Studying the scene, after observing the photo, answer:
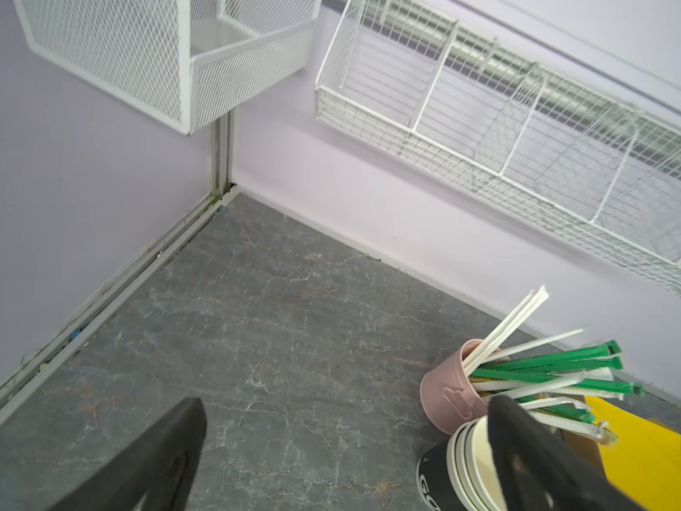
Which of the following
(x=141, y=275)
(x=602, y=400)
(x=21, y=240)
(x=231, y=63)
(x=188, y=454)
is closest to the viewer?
(x=188, y=454)

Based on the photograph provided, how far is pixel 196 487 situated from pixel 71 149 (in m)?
0.38

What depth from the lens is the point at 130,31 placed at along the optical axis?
0.20 metres

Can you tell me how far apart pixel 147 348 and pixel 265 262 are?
216 mm

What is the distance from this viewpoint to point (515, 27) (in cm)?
36.0

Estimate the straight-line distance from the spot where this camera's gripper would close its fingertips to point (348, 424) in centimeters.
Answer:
35.3

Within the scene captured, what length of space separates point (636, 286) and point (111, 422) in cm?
85.4

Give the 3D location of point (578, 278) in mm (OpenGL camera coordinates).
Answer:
(467, -42, -563)

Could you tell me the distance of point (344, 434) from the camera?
0.40 m

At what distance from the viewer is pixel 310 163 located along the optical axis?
0.57 meters

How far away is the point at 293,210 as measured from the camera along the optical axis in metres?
0.64

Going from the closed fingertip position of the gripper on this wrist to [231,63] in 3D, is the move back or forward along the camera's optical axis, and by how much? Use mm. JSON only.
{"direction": "forward", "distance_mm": 152}

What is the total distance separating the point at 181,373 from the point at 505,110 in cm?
57.2

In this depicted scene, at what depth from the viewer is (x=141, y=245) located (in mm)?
497

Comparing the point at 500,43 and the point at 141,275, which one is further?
the point at 141,275

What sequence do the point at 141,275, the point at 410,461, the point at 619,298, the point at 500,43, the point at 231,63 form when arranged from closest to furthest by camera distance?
the point at 231,63, the point at 500,43, the point at 410,461, the point at 141,275, the point at 619,298

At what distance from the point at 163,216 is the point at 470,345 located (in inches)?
21.83

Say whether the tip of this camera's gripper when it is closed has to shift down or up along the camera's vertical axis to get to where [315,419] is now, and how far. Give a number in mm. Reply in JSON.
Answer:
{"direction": "down", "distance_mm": 160}

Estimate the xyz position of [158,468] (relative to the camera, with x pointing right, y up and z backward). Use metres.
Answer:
(-0.047, -0.051, -0.074)

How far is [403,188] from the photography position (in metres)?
0.55

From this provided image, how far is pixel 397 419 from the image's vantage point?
0.43m

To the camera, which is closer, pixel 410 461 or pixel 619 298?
pixel 410 461

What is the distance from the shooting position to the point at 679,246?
0.46 meters

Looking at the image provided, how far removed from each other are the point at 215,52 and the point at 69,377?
0.38m

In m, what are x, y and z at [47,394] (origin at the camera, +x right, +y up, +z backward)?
(-0.333, -0.147, -0.327)

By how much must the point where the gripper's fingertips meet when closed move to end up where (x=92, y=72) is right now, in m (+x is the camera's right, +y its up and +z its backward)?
(-0.197, 0.186, -0.131)

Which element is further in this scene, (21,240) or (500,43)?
(500,43)
